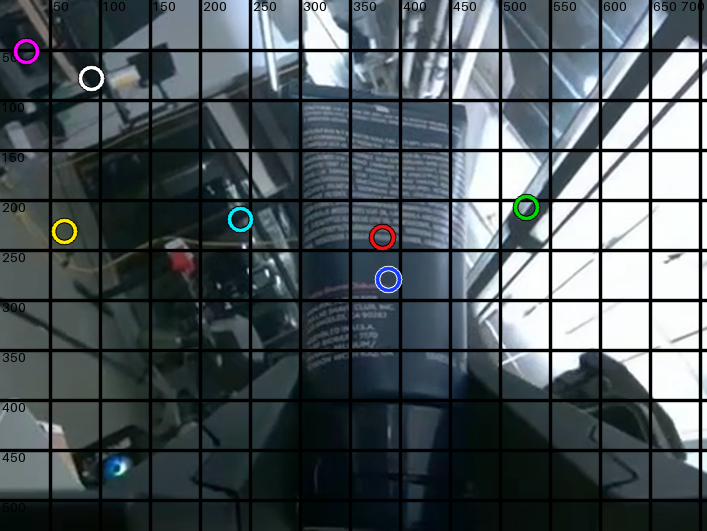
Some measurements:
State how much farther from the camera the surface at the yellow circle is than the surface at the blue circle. 4.54 meters
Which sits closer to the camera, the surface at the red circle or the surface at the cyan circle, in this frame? the surface at the red circle
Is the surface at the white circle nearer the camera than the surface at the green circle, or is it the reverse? the surface at the green circle
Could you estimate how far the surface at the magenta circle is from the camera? 3.38 meters
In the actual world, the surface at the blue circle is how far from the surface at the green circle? 2.33 meters
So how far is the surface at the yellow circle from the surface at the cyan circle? 1.53 meters
